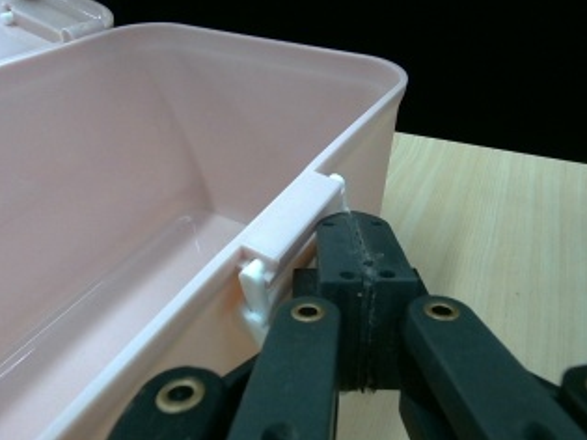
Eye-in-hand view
* **point-to-point distance the spot at (103, 151)–the spot at (136, 312) (centimetres):** 9.2
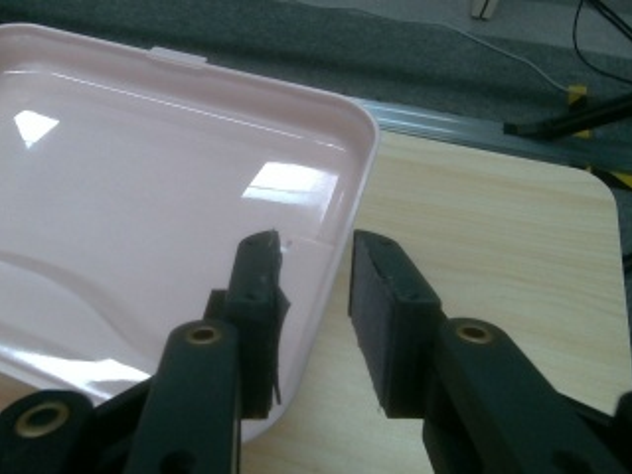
* **point-to-point distance the spot at (206, 117)–the spot at (394, 99) (centimetres):** 105.0
